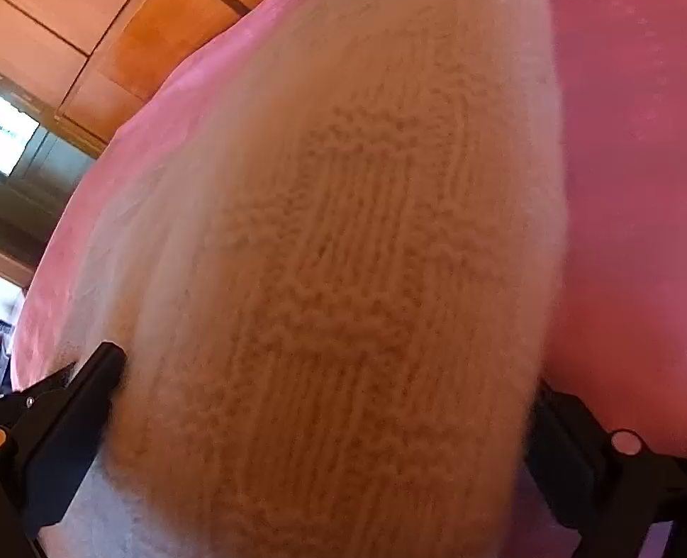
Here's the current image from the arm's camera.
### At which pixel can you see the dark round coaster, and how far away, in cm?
The camera can't see the dark round coaster from here.

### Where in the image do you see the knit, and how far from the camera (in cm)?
x=342, y=287, 8.1 cm

